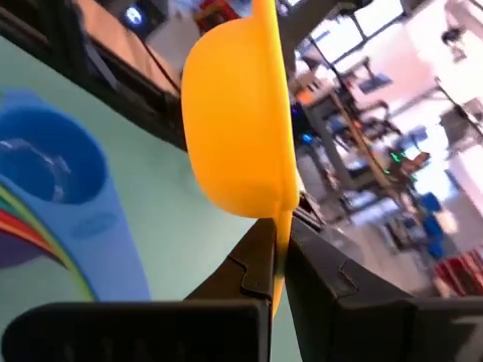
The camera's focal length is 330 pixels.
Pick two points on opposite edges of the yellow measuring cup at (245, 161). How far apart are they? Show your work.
Physical span ≈ 2.8 cm
Edge pixels: (192, 169), (294, 155)
Span in the image = √((294 − 192)² + (169 − 155)²) = 103 px
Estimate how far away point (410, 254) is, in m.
3.35
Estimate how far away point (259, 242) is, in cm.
8.6
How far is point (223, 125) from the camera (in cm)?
8.2
